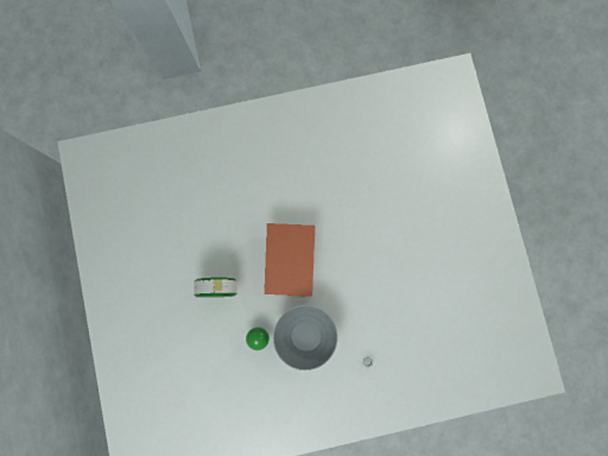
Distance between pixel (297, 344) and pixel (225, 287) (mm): 191
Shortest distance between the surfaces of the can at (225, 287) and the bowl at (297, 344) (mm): 101
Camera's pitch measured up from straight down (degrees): 12
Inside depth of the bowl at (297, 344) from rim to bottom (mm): 53
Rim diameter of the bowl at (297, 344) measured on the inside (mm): 122
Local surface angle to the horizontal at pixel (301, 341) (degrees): 1
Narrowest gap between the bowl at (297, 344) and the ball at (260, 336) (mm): 20
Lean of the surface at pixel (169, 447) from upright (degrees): 90
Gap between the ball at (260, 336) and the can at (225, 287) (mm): 74
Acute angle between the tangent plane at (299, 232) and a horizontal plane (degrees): 9
